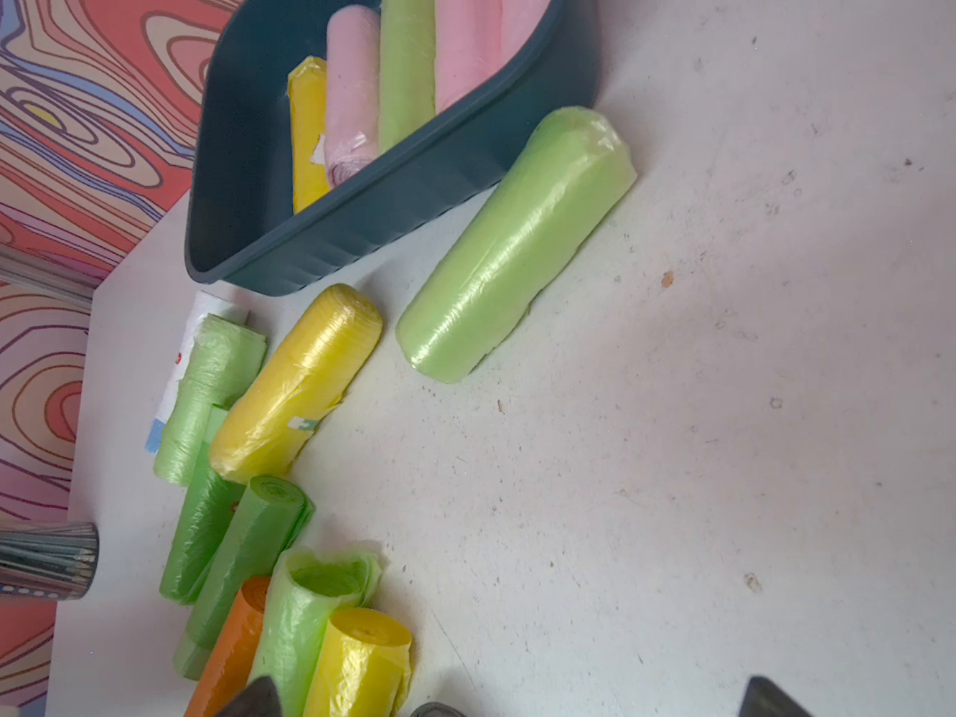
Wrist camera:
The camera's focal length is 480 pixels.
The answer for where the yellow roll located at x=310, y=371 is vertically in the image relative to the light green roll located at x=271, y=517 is up.
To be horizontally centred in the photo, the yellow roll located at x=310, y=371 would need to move right.
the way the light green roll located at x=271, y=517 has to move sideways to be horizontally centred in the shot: right.
